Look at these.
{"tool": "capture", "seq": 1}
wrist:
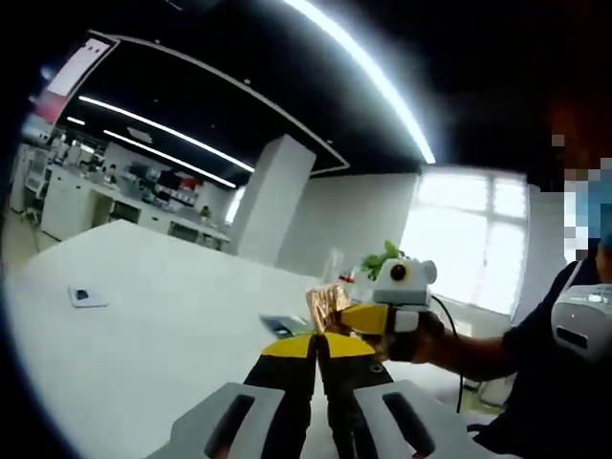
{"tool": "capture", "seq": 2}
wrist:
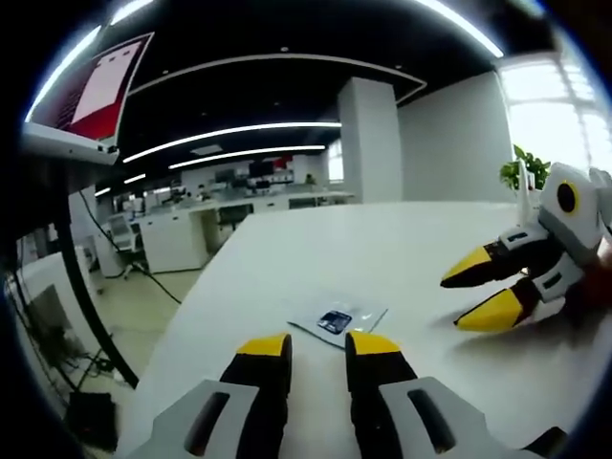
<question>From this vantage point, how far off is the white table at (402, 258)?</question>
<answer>0.9 feet</answer>
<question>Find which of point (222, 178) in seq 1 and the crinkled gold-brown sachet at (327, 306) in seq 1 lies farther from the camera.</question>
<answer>point (222, 178) in seq 1</answer>
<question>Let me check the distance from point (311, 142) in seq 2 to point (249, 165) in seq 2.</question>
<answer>6.0 feet</answer>
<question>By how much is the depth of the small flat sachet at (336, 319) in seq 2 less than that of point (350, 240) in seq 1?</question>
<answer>10.0 feet</answer>
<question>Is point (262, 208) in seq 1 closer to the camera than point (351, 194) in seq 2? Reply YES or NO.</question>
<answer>NO</answer>
